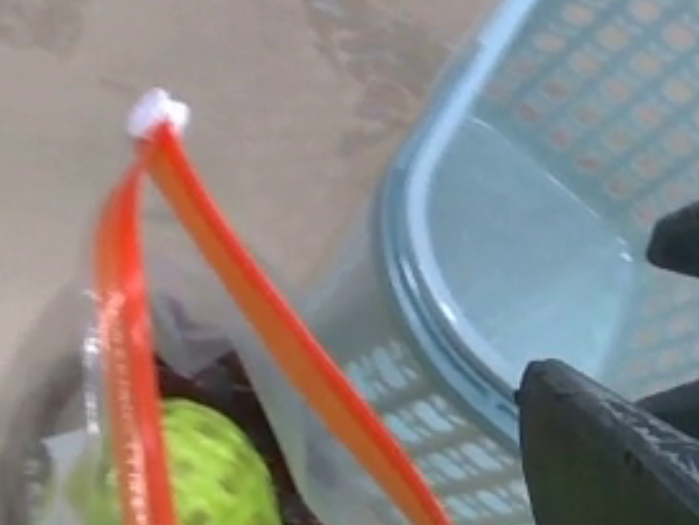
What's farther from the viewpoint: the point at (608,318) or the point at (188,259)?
The point at (608,318)
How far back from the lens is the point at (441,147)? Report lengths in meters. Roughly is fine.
0.33 metres
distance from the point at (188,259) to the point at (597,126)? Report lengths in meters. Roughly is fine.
0.26 metres
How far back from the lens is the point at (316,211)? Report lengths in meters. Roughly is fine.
0.51 metres
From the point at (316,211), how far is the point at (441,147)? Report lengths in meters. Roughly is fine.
0.19 metres
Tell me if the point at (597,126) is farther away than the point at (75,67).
Yes
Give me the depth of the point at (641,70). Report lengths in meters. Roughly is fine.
0.54 metres
